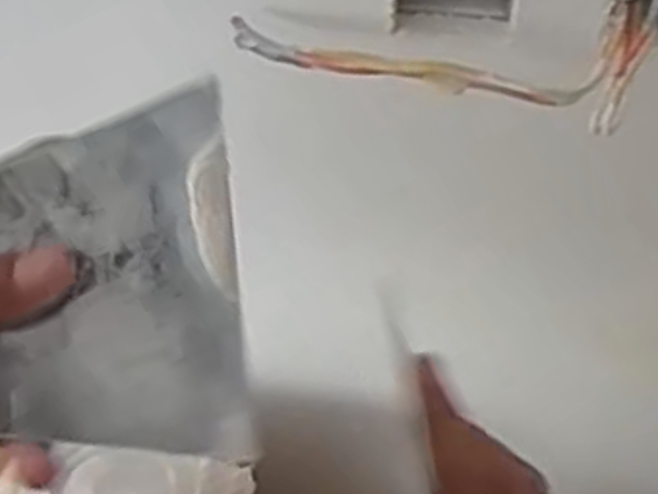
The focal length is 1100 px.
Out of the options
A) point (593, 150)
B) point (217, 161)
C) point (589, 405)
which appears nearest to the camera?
point (217, 161)

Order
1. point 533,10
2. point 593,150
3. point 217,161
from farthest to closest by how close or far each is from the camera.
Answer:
point 593,150 → point 533,10 → point 217,161

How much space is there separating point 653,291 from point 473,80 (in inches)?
11.09

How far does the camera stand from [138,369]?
1.064 feet

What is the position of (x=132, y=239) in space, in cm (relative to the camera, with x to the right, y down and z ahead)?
(-5.9, -0.2, 33.1)

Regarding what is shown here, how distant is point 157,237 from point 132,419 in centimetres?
5.4

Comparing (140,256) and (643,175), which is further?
(643,175)

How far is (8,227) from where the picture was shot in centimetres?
34.5

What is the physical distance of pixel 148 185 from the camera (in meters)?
0.333

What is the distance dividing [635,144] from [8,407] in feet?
1.266

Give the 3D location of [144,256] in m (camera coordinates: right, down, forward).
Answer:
(-0.055, 0.003, 0.330)

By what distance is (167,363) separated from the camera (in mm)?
322

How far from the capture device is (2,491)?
798 mm

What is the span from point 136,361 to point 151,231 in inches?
1.52

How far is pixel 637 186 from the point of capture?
628 millimetres

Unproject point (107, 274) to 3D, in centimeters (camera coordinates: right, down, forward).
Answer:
(-6.7, 0.8, 33.4)

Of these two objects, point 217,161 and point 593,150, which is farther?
point 593,150

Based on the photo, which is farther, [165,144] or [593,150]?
[593,150]

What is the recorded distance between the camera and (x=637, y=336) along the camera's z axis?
75.8 centimetres

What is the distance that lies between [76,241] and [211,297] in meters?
0.050

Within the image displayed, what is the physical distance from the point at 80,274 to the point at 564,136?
346mm

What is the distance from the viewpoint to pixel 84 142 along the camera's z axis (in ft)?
1.128

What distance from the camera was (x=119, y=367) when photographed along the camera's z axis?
1.070ft
